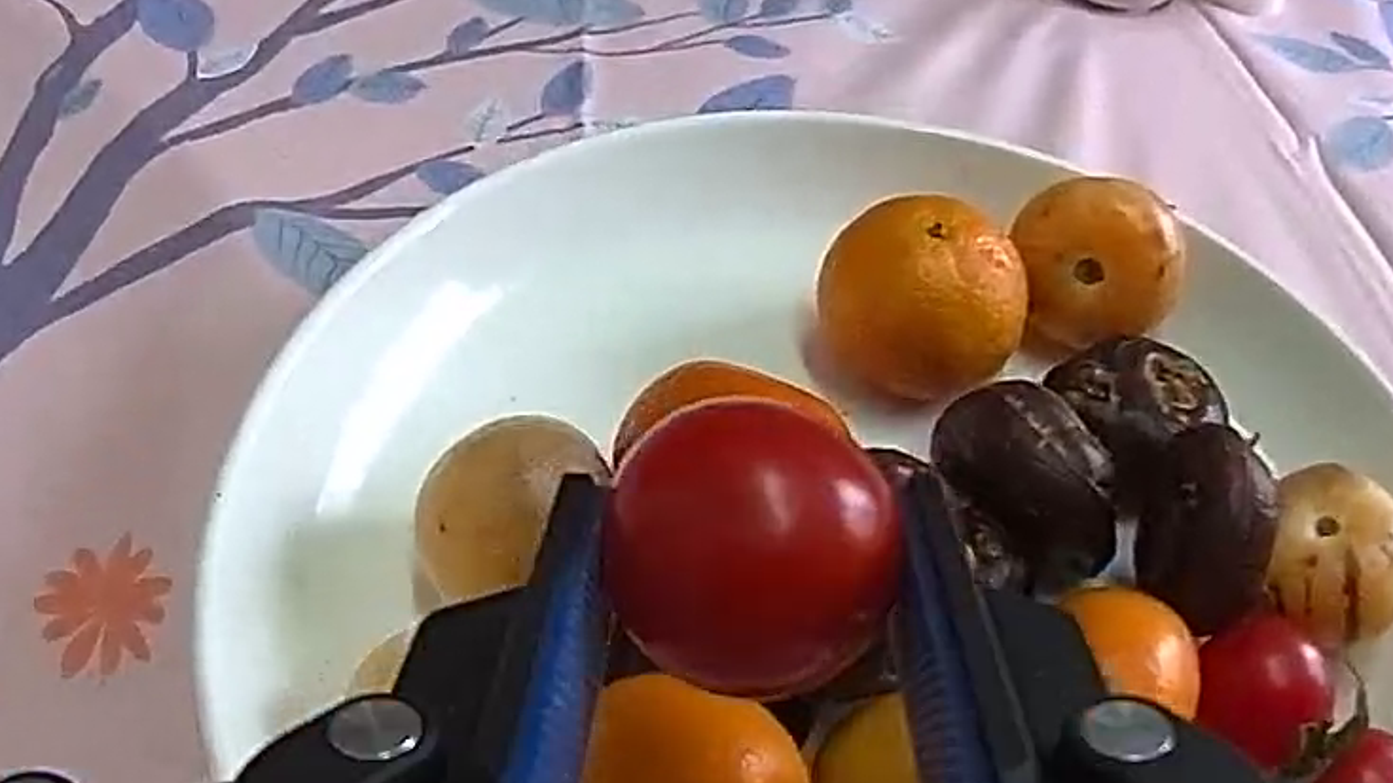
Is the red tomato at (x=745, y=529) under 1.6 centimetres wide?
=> no
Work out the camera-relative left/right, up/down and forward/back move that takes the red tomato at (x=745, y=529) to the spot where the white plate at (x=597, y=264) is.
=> 3.4 centimetres left, 1.9 centimetres up, 16.5 centimetres forward
